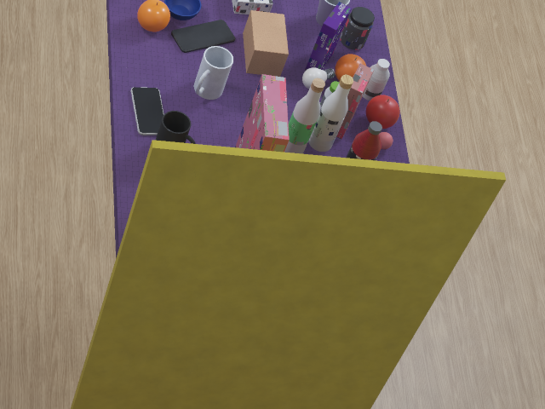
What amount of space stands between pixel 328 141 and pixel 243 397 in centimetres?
68.1

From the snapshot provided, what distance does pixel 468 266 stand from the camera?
194.99 inches

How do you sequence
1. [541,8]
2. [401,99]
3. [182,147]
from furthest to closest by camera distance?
1. [541,8]
2. [401,99]
3. [182,147]

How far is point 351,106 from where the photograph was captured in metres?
3.788

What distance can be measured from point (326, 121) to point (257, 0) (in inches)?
17.97

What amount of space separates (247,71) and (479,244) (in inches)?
54.43

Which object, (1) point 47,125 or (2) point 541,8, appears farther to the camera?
(2) point 541,8

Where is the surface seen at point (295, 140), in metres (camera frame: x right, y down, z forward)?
(0.054, -0.152, 3.764)

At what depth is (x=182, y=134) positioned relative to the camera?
11.921ft

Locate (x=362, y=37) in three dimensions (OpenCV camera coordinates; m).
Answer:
(0.228, -0.425, 4.034)

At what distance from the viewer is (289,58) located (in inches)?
157.53

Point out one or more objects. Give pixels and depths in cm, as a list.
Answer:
- phone (203,36): 396.0 cm
- mug (213,72): 377.4 cm

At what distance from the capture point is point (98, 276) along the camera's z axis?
4.577m

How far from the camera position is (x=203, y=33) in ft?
13.009

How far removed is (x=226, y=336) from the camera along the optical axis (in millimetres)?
3719

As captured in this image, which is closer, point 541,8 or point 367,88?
point 367,88

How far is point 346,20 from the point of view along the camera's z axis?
3.942 metres

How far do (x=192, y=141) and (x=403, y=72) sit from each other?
189.1cm
